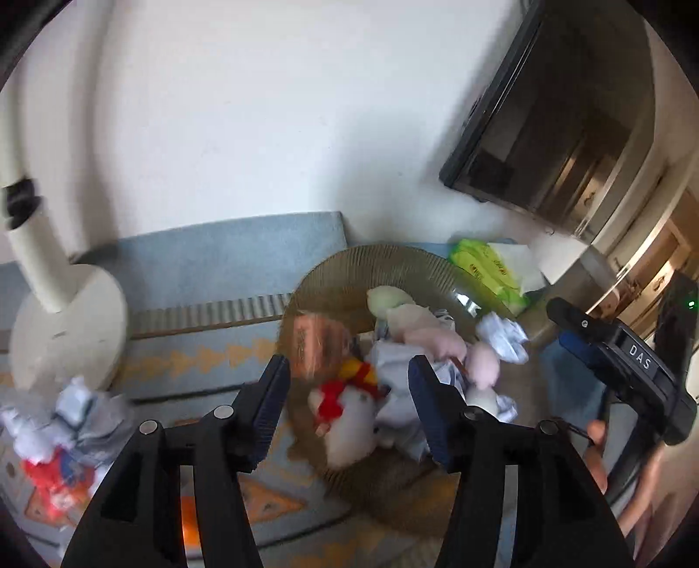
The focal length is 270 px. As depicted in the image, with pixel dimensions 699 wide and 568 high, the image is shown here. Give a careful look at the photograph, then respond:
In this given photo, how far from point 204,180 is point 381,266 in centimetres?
19.7

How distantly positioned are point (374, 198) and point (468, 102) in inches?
7.29

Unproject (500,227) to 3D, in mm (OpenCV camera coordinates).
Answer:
(344, -145, 521)

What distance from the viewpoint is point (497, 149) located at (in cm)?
20.3

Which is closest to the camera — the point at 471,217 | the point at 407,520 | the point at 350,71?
the point at 407,520

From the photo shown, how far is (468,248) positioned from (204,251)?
36.8 cm

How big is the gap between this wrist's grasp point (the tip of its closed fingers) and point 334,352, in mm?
54

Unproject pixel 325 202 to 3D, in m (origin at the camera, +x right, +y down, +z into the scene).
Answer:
(-0.026, -0.107, 0.310)

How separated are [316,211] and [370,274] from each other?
0.389 ft

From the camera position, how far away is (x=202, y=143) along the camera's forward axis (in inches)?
7.58

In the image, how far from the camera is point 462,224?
45.4 centimetres

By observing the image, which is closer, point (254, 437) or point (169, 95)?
point (254, 437)

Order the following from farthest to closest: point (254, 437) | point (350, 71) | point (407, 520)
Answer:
point (350, 71)
point (407, 520)
point (254, 437)

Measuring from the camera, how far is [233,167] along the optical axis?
0.749ft

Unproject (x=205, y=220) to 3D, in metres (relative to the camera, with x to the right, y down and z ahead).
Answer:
(-0.155, -0.078, 0.258)

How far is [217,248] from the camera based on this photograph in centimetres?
26.2

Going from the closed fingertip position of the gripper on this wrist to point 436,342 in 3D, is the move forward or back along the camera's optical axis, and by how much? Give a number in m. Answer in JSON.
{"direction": "forward", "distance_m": 0.051}

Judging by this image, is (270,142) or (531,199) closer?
(270,142)

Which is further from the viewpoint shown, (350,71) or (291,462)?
(350,71)

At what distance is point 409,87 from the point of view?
22.0 cm

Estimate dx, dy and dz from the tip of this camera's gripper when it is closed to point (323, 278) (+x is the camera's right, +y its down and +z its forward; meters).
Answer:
(-0.019, -0.045, 0.082)

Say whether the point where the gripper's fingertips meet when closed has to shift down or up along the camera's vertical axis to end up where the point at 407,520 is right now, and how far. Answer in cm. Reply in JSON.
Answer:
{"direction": "down", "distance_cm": 11.4}

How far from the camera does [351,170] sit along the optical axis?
0.288m

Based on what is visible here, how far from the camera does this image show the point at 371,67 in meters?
0.192

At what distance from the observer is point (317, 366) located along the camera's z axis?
171 millimetres

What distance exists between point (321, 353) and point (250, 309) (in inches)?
4.04

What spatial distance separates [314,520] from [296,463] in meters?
0.049
